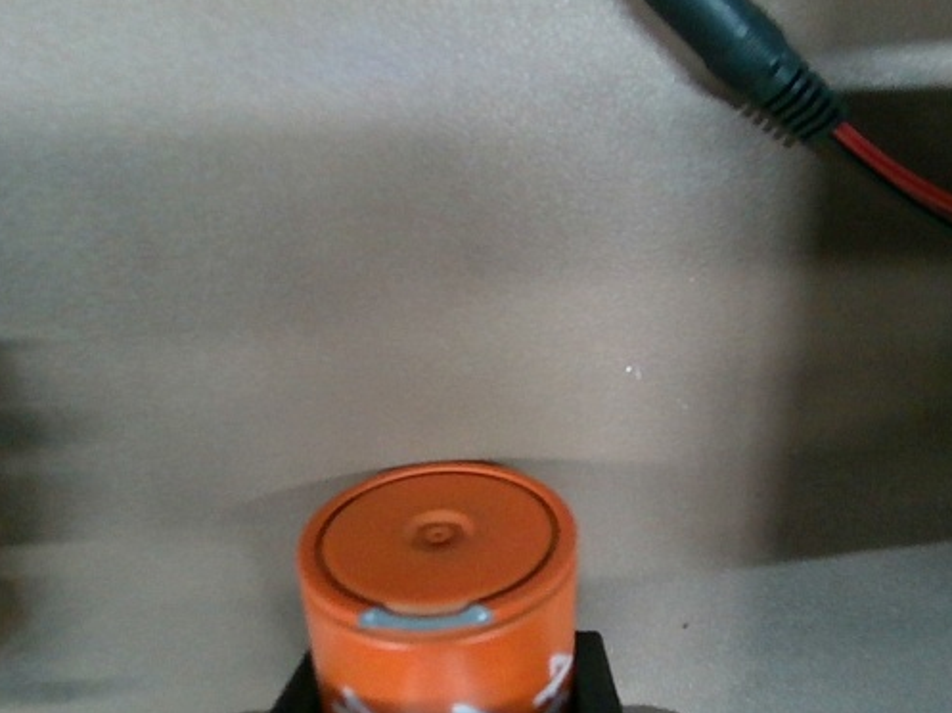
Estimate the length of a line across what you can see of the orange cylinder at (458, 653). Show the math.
Physical size ~ 4.2 cm
Edges: (313, 653), (571, 653)
Apparent size = 571 - 313 = 258 px
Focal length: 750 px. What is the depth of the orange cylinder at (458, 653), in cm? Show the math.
Distance from the camera = focal length * physical size / apparent size = 750 * 4.2 / 258 = 12.2 cm
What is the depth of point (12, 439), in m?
0.128
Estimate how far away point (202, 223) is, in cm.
11.8
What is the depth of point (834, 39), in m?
0.120
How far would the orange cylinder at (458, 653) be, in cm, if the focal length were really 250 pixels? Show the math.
Distance from the camera = focal length * physical size / apparent size = 250 * 4.2 / 258 = 4.1 cm
